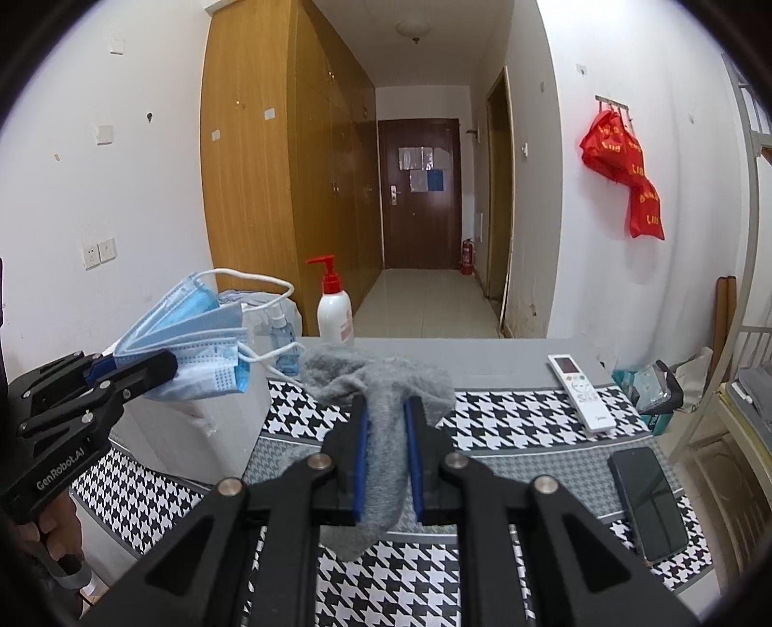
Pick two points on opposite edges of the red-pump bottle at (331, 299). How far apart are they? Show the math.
Physical size ≈ 4.5 cm
Opposite edges: (318, 302), (349, 297)
Size in pixels = sqrt((349 - 318)^2 + (302 - 297)^2) = 31 px
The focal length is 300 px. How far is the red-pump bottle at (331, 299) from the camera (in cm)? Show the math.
Distance = focal length * physical size / size in pixels = 300 * 4.5 / 31 = 43.5 cm
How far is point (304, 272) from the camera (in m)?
1.556
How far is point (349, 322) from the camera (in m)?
0.432
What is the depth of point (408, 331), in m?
2.290
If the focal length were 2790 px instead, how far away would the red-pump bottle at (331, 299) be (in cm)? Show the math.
Distance = focal length * physical size / size in pixels = 2790 * 4.5 / 31 = 405.0 cm
